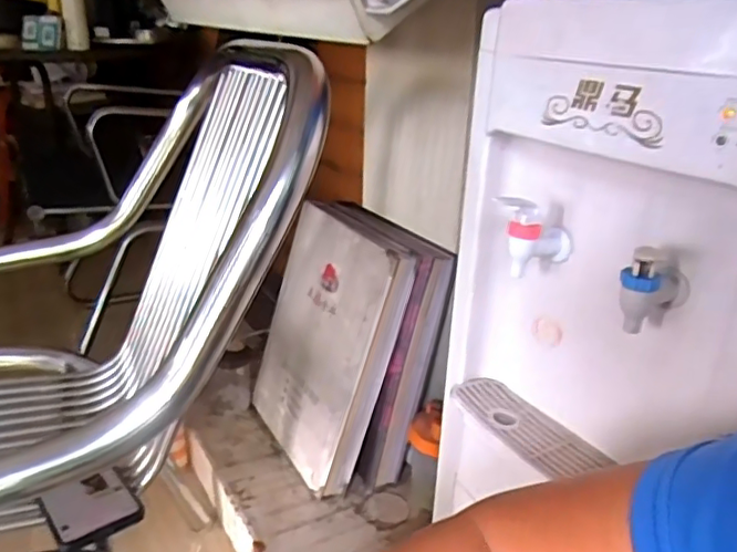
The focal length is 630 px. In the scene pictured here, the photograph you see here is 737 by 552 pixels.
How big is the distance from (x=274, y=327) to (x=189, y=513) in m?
0.361

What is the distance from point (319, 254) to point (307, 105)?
0.596m

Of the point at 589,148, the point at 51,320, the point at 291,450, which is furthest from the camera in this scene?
the point at 51,320

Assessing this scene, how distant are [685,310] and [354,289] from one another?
0.594m

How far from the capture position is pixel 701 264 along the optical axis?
17.62 inches

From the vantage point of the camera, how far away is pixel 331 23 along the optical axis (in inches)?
23.42

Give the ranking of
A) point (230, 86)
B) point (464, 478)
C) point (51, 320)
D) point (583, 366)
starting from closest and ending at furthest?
point (583, 366) < point (464, 478) < point (230, 86) < point (51, 320)

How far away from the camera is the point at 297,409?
1.122m

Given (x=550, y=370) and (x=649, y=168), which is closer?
(x=649, y=168)

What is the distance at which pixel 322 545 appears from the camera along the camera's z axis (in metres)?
0.950

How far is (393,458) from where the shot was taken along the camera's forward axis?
1074 mm

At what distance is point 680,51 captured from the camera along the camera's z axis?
15.02 inches

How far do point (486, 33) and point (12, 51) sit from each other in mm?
1673

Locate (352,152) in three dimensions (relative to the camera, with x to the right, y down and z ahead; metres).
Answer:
(-0.036, -0.276, 1.401)

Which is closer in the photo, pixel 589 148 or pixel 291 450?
pixel 589 148

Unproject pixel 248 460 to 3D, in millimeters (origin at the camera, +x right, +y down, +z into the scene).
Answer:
(-214, 328, 1122)

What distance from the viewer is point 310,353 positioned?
3.620ft

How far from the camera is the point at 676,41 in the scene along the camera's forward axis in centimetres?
38.4

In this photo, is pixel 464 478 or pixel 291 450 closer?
pixel 464 478

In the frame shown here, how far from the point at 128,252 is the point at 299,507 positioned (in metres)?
0.751

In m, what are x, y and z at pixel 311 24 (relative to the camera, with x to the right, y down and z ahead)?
(-0.058, -0.256, 0.635)

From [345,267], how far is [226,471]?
1.332ft

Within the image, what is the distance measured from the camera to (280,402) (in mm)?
1166
